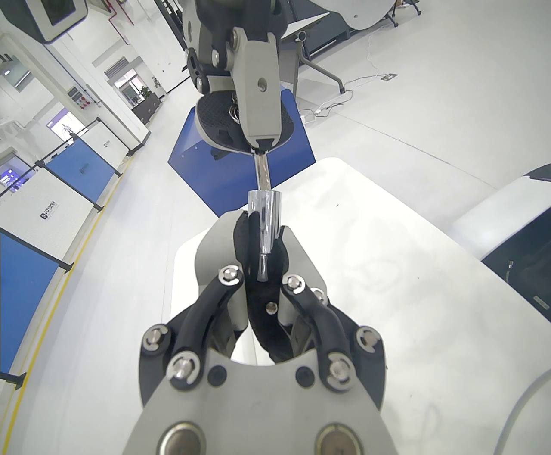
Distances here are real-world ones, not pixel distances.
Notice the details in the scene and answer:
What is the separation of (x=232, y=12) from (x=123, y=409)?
65.86 inches

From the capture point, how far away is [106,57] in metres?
4.899

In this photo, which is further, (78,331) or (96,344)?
(78,331)

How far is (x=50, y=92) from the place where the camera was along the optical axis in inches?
152.33

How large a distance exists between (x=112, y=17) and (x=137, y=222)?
5.917 meters

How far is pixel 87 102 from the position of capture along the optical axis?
4.453 metres

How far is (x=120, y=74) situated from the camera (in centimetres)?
532.6

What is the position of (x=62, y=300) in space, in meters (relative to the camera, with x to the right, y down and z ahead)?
(-2.364, 0.810, 2.266)

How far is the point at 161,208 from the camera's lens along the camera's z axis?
2.464m

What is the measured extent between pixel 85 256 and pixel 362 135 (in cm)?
358.8

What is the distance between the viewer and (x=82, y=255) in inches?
109.37

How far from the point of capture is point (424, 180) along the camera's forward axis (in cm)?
114.2

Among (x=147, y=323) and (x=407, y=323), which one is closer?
(x=407, y=323)

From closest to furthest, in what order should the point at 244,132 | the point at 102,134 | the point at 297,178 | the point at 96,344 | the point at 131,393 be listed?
the point at 244,132
the point at 297,178
the point at 131,393
the point at 96,344
the point at 102,134

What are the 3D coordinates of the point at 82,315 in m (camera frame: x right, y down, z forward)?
(-1.738, 0.803, 1.864)

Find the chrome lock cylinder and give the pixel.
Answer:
[263, 215]

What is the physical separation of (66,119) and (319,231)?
6.554 metres

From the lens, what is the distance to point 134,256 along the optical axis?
2.062 metres
